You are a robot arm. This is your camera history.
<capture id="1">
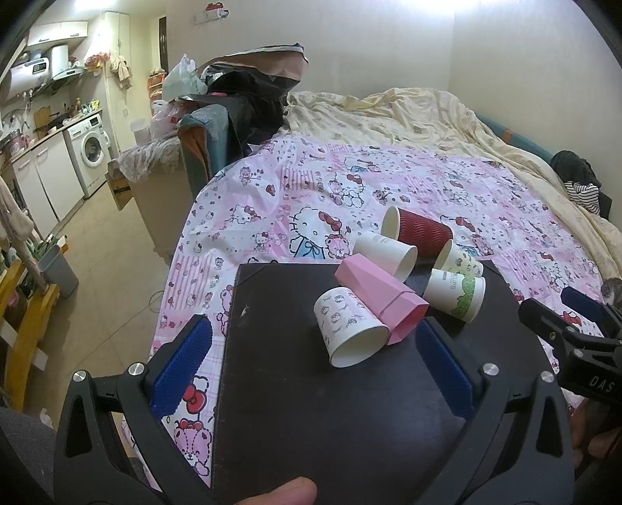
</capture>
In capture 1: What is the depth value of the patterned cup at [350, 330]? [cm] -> 21.8 cm
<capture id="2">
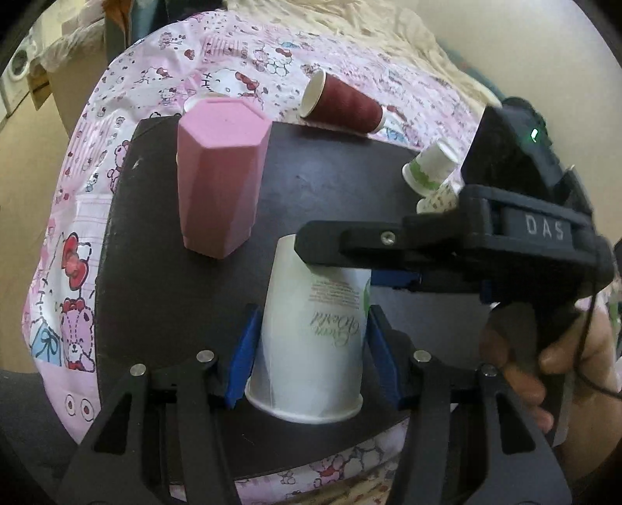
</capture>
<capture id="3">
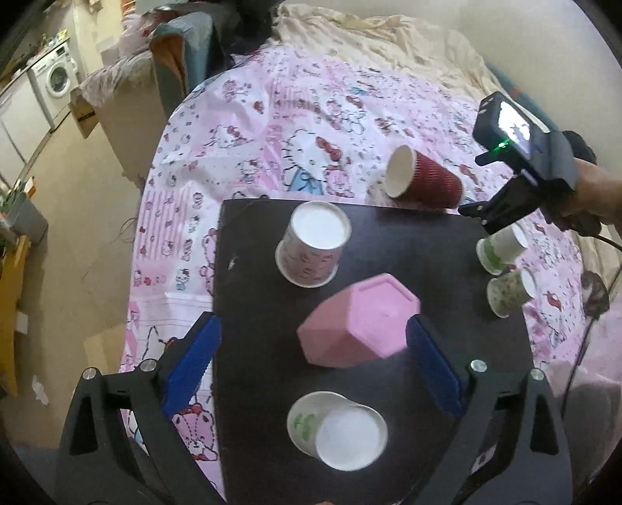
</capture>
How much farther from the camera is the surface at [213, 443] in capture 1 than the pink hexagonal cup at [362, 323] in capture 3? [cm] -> 3.8 cm
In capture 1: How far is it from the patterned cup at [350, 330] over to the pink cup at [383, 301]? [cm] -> 5.9 cm
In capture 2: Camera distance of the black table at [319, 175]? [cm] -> 28.5 cm
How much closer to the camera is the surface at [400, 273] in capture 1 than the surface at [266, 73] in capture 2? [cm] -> 5.2 cm
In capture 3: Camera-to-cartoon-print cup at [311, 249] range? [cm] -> 20.1 cm
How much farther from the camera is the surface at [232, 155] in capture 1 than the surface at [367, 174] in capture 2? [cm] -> 24.6 cm
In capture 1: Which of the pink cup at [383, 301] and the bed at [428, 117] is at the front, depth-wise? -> The pink cup
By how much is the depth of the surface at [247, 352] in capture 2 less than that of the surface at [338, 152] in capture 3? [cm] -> 27.6 cm
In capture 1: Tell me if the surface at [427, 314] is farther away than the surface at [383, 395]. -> Yes
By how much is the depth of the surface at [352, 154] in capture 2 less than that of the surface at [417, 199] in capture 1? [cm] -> 22.1 cm
